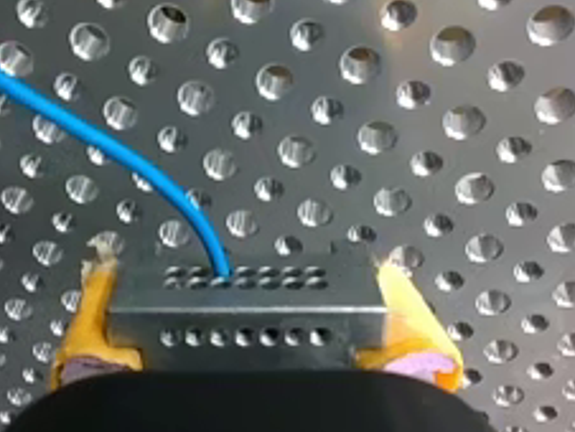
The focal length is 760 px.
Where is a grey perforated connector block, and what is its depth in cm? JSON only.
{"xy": [283, 316], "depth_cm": 11.3}
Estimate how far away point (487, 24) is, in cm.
16.5
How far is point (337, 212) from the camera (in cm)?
20.1
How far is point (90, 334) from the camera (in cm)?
11.7
